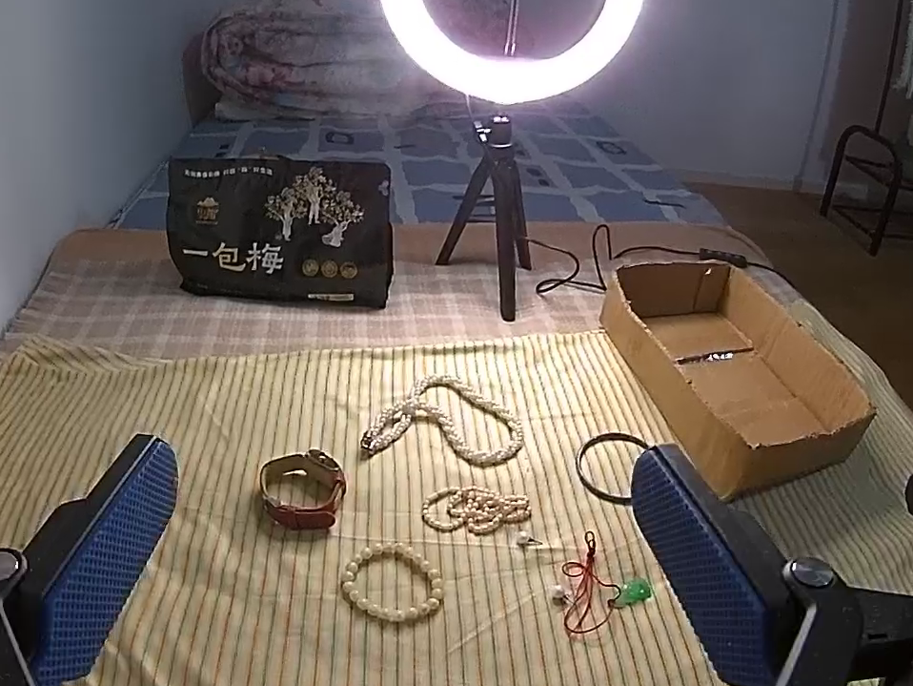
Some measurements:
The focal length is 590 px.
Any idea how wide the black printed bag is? 5.6 inches.
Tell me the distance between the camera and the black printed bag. 22.8 inches.
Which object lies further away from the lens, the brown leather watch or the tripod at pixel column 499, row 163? The tripod.
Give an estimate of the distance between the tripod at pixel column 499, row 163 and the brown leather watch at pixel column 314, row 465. 13.6 inches.
